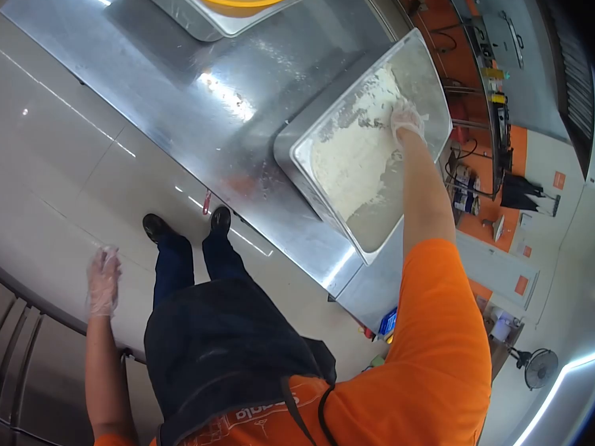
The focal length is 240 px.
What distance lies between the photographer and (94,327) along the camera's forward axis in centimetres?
31.3

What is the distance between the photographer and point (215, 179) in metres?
0.42

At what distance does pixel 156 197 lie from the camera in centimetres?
112.8

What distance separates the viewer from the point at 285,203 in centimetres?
52.2

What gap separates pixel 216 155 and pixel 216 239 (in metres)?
0.91

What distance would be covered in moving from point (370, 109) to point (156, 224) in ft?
3.53

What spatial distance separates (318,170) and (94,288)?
1.676ft

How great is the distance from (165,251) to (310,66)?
989 mm

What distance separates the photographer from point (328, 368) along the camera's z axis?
0.50 metres

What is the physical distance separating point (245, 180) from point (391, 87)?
52.9cm

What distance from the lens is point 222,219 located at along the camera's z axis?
126.0cm

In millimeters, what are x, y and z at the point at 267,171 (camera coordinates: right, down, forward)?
(-57, -102, 476)

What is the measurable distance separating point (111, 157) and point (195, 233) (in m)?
0.59

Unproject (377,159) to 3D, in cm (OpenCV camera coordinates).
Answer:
(22.3, -17.1, 62.8)

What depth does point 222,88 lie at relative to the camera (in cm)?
37.1

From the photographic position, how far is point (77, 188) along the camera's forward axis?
77.9 cm

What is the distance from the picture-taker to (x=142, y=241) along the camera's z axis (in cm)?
110.9

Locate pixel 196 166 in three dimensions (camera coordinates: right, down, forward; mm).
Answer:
(-174, -101, 393)
